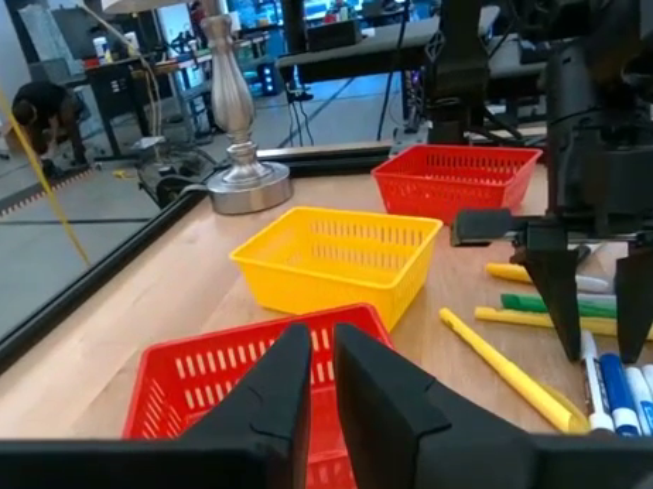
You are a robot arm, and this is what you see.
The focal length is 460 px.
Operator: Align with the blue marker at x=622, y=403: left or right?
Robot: Hmm, right.
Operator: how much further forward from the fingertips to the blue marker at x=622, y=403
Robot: 5in along the approach axis.
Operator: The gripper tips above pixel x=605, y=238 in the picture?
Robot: No.
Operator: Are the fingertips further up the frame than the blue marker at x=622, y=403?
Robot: Yes.
